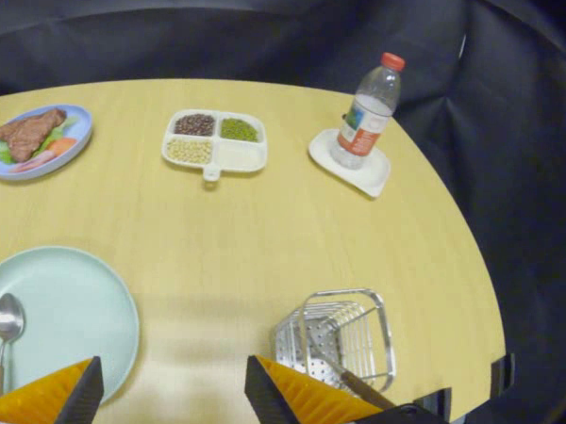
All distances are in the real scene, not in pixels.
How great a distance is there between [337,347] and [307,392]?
0.212 meters

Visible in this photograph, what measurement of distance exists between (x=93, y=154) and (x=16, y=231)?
0.625 ft

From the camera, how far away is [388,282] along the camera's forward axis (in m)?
0.372

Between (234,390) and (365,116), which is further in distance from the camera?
(365,116)

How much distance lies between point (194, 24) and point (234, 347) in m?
0.767

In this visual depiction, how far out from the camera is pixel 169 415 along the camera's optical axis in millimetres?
201

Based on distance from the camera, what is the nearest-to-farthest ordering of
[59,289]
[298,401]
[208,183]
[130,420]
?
[298,401], [130,420], [59,289], [208,183]

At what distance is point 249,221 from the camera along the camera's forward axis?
1.247 feet

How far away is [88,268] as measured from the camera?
0.853 ft

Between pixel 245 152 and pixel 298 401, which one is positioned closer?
pixel 298 401

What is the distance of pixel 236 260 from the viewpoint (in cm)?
33.7

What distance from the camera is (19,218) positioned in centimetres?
28.9

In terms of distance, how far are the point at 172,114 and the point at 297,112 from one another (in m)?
0.254

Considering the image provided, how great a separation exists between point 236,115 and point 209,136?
0.084m

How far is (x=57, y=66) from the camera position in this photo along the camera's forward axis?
54.2cm

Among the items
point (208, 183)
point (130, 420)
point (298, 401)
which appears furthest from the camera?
point (208, 183)

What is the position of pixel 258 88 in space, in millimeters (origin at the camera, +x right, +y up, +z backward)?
(-35, 331, -658)

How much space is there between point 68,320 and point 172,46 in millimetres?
736

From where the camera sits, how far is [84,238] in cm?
30.1

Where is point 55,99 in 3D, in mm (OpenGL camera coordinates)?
(-476, 312, -494)

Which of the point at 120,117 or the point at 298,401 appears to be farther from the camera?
the point at 120,117

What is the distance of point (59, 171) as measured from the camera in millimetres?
361

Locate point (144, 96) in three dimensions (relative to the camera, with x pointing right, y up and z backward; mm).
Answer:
(-268, 287, -548)
